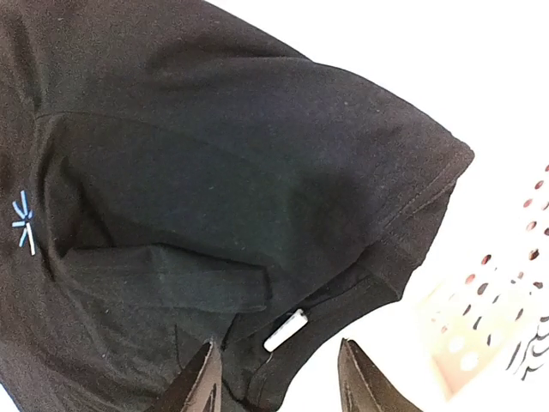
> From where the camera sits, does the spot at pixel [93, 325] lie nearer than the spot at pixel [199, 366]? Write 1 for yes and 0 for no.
0
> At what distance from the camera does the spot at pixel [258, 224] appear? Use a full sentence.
Seen from the camera, the spot at pixel [258, 224] lies at a depth of 161 mm.
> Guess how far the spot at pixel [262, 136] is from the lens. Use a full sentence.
The scene depth at the spot at pixel [262, 136] is 151 mm.
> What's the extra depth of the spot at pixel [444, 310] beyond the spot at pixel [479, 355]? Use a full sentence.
With the spot at pixel [479, 355] set to zero depth, the spot at pixel [444, 310] sits at 44 mm.
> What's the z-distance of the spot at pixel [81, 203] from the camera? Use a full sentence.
In this image, the depth of the spot at pixel [81, 203] is roughly 173 mm.
